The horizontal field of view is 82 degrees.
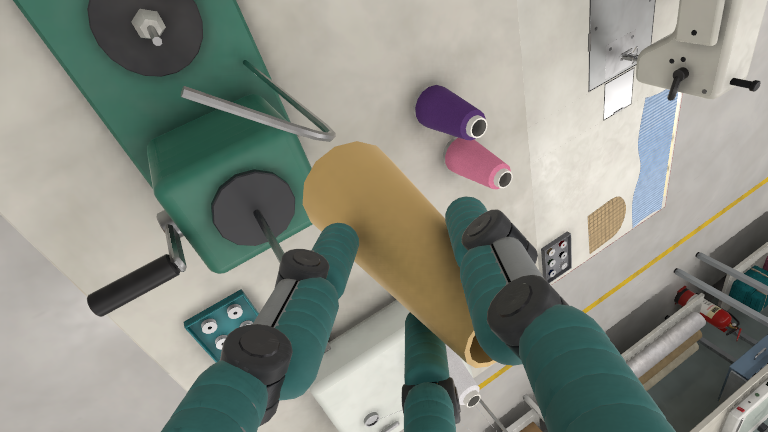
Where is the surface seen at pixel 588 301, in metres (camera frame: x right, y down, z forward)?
(1.396, 0.584, 3.023)

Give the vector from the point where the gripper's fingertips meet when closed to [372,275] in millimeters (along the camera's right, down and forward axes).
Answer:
(-14, 2, 19)

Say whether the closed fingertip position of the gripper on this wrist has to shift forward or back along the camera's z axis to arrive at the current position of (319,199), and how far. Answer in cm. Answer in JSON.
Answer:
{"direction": "forward", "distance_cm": 4.3}

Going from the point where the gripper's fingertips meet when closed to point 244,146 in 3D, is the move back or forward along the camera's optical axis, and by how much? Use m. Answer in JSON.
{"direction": "forward", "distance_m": 0.240}

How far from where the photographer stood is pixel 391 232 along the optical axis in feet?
0.562

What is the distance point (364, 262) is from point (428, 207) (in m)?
0.035

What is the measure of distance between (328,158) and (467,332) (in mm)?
113

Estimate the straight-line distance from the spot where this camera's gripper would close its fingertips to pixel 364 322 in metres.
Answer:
0.633

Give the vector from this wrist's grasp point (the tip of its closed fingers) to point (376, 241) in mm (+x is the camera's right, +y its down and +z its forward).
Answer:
(-12, -12, 10)

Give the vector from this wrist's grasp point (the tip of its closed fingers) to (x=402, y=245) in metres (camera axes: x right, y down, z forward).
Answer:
(-0.002, -0.011, 0.000)

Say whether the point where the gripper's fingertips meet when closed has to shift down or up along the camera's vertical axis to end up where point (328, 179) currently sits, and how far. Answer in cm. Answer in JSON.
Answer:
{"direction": "up", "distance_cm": 4.0}

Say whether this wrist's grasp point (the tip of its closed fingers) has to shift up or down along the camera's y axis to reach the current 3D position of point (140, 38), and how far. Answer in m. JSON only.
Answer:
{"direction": "up", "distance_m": 0.196}

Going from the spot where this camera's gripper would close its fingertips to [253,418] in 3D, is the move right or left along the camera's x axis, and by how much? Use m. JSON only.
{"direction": "left", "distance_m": 0.034}

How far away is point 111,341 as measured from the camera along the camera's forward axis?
151.1 centimetres

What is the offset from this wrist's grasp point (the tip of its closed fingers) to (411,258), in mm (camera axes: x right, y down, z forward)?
(1, -7, -5)

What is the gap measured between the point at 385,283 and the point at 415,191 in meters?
0.044

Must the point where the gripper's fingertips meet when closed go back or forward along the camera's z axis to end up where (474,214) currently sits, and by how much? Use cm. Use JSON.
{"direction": "back", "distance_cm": 1.9}

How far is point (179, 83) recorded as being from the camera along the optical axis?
47.5cm

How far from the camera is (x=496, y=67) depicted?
682mm

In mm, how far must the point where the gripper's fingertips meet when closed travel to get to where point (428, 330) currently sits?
23
